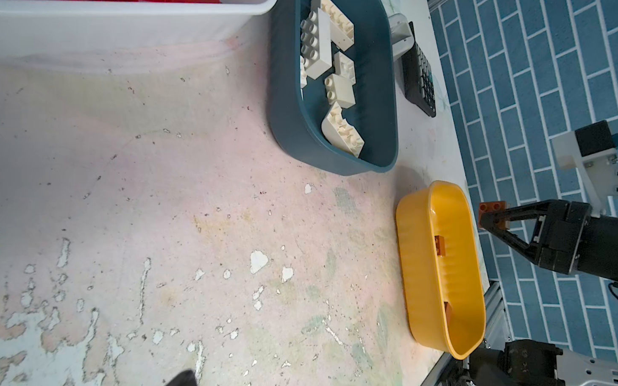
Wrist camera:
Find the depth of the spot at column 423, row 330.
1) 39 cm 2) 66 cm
1) 39 cm
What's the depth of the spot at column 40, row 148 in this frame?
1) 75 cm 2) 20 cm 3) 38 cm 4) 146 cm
2) 20 cm
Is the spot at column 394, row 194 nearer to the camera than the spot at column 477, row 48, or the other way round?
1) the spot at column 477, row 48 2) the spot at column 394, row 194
2) the spot at column 394, row 194
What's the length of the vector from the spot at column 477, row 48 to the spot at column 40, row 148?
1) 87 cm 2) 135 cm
1) 87 cm
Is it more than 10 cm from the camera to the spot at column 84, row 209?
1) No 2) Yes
2) Yes
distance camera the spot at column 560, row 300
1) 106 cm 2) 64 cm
2) 64 cm
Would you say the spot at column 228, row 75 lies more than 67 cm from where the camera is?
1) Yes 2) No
2) No
